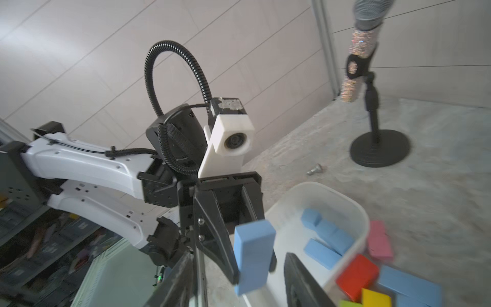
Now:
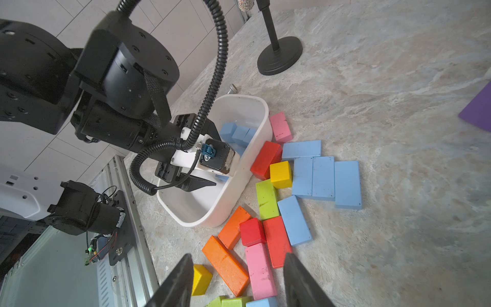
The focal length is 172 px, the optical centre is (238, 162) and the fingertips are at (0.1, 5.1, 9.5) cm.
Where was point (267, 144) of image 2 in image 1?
[360, 259]
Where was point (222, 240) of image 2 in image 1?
out of view
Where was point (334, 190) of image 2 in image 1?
out of view
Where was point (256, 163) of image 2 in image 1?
[343, 276]
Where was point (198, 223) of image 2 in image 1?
out of view
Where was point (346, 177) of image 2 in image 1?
out of view
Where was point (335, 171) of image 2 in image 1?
out of view
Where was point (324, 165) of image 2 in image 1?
out of view
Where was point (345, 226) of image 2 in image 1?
out of view
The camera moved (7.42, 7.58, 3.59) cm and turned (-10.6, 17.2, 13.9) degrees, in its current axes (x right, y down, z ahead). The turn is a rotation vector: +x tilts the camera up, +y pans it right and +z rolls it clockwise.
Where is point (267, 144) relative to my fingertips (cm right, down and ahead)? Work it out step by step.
Match in image 1: (360, 259)
Lens distortion: small, but non-square pixels can throw off triangulation
Depth by eye ≈ 30.8 cm
Right of the camera ≈ 5.2 cm
Down from the camera ≈ -2.9 cm
From the fingertips = (right, down, depth) - fingertips = (5.2, -2.9, 30.8) - (0.1, 5.1, 9.5) = (5.1, -8.0, 21.3) cm
Would closing now pinch that exact spot? no
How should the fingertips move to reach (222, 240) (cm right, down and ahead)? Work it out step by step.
Match in image 1: out of view, so can't triangulate
Depth by eye ≈ 28.2 cm
Right of the camera ≈ -2.5 cm
Down from the camera ≈ 11.8 cm
From the fingertips = (right, down, depth) - fingertips = (-2.5, 11.8, 28.2) - (0.1, 5.1, 9.5) = (-2.6, 6.7, 18.7) cm
Would closing now pinch that exact spot? no
